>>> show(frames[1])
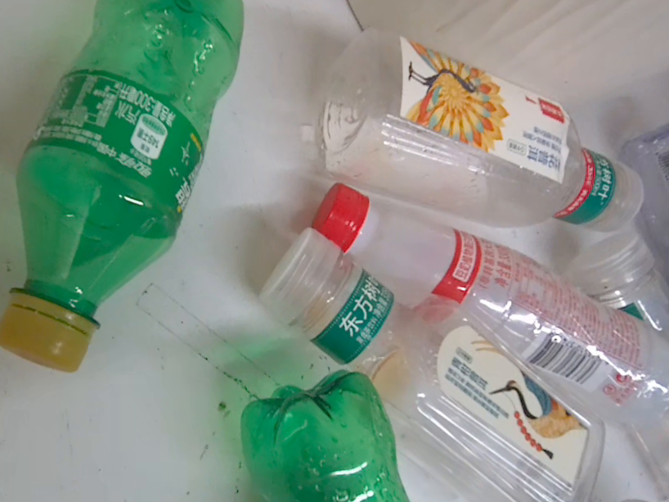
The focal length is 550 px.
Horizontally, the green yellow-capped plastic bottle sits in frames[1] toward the left.
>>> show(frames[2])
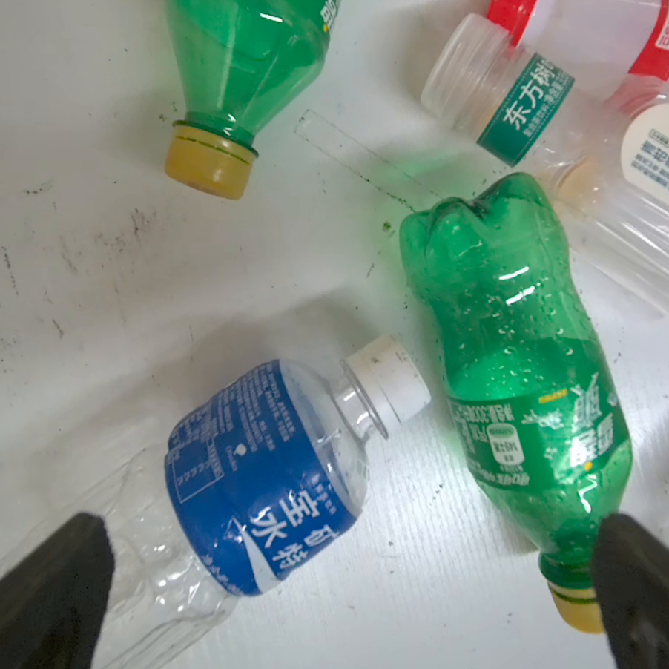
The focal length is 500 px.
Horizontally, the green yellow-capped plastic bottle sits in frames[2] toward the right.
